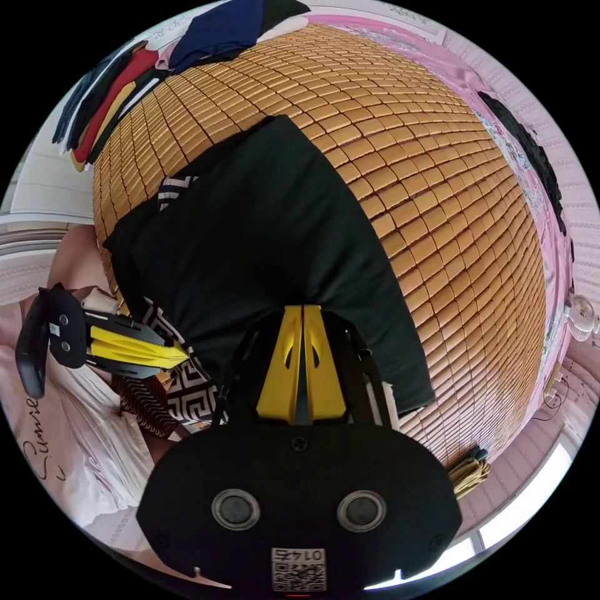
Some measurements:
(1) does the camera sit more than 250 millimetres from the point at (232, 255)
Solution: no
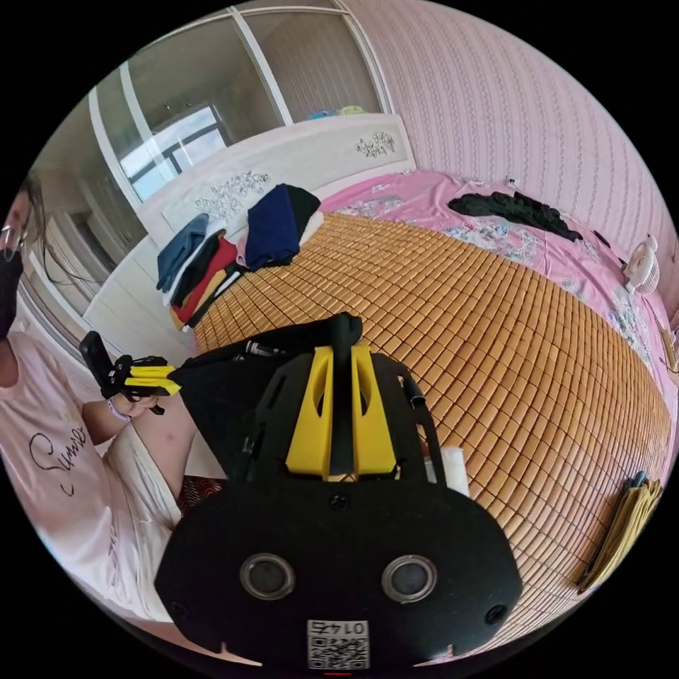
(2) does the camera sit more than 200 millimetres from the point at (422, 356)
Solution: yes
